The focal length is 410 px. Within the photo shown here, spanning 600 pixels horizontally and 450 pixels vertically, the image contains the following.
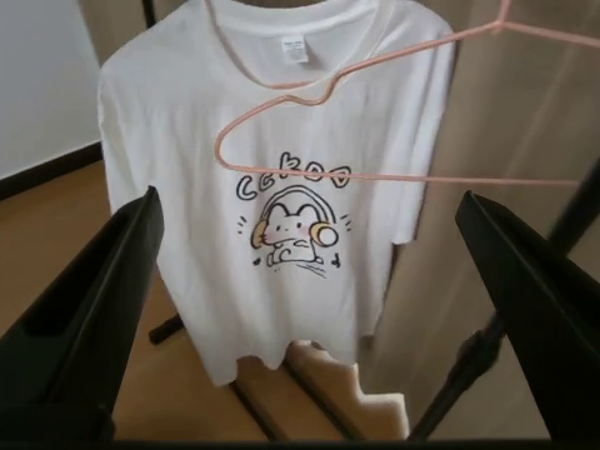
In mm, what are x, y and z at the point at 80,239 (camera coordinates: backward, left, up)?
(-1426, 813, -53)

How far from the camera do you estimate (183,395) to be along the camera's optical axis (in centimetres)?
110.4

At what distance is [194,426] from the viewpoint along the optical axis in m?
1.05

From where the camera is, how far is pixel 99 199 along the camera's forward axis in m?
1.57

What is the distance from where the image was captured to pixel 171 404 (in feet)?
3.56

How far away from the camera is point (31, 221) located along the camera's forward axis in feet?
4.79

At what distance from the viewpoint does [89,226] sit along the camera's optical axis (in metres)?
1.47

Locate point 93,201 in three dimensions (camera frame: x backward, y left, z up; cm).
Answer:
(-155.6, 83.5, 9.3)

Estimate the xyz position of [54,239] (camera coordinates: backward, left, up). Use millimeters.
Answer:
(-1411, 905, -52)

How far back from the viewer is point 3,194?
1545 millimetres

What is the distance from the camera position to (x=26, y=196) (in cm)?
155.1

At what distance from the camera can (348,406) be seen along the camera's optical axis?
43.85 inches
